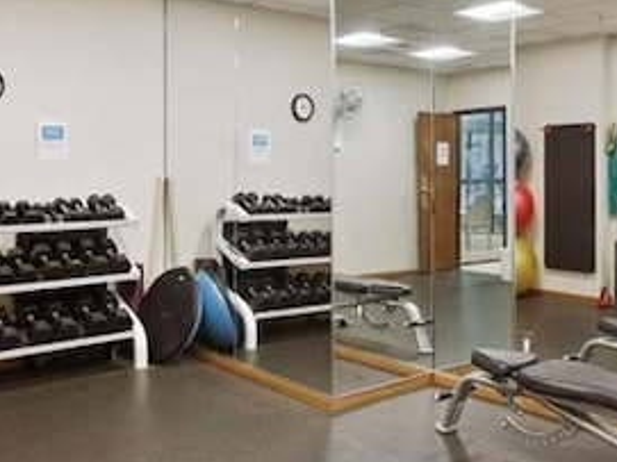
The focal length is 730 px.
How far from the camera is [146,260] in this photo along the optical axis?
6238mm

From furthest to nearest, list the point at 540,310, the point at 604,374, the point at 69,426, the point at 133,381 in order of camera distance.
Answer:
the point at 540,310 > the point at 133,381 > the point at 69,426 > the point at 604,374

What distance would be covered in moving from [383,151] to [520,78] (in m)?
1.52

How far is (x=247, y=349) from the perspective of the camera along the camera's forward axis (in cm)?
568

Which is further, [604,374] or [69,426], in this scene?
[69,426]

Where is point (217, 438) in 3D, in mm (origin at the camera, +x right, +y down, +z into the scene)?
(-477, 1105, 4036)

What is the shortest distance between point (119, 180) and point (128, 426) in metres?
2.45

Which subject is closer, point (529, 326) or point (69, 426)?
point (69, 426)

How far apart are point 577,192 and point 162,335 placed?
3.44 meters

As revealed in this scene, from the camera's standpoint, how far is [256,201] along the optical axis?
5.90 meters

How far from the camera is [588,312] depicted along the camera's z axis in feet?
20.0

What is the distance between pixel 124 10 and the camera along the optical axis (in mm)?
6079

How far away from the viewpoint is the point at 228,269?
5.97 m

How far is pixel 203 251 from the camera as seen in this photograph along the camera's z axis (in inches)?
248

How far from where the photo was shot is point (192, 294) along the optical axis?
5.62 m

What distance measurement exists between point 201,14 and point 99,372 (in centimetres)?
302

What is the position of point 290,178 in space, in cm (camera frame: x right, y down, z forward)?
(-13, -42, 583)

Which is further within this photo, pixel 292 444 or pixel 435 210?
pixel 435 210

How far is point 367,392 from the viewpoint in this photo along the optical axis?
4.63 metres

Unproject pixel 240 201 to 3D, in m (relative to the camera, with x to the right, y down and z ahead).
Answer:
(-0.53, -0.24, 5.89)

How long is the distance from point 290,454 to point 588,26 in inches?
177

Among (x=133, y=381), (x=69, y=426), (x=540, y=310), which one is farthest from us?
(x=540, y=310)

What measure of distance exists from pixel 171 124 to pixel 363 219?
6.40ft
